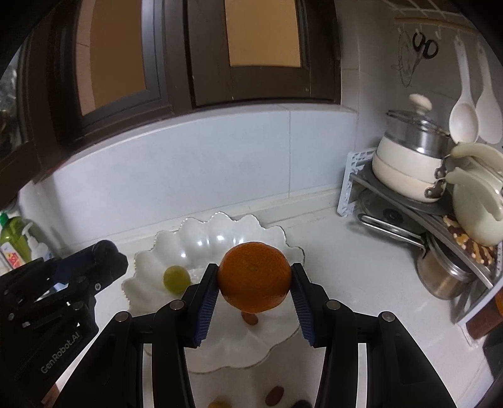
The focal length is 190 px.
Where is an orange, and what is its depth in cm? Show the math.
Pixel: (254, 271)
Edges: (221, 262), (287, 293)
Apparent span = √((287 − 221)² + (293 − 262)²) = 73 px
Real span ≈ 4.2 cm
Distance from the camera = focal length × real span / apparent span = 190 × 4.2 / 73 = 10.9 cm
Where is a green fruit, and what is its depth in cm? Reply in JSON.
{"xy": [177, 278], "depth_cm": 28.2}
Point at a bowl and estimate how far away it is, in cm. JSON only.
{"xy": [236, 345], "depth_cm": 22.2}
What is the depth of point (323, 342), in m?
0.062
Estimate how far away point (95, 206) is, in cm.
30.1
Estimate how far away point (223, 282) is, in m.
0.104
